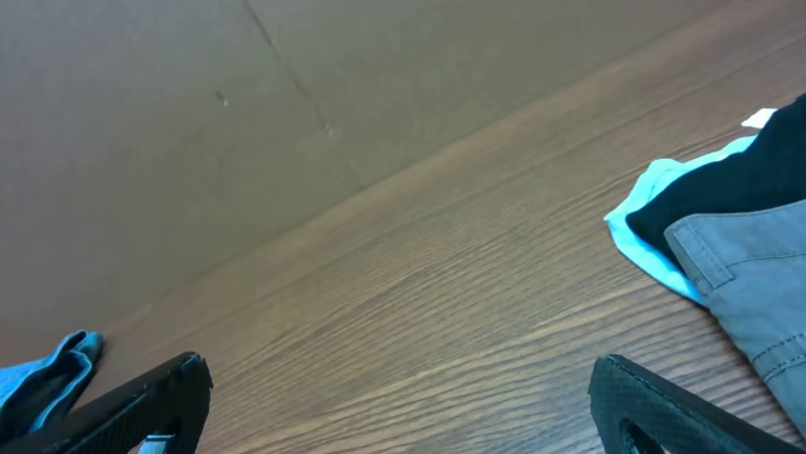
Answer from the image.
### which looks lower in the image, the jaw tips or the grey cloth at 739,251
the jaw tips

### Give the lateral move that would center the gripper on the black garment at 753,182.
0.240 meters to the right

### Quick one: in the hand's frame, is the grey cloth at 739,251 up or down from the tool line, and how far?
0.042 meters down

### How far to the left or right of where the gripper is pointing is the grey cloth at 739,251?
0.200 meters to the right

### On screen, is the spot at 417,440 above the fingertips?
no

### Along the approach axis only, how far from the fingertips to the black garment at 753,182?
about 0.193 meters

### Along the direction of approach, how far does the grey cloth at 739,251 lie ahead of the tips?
about 0.140 meters

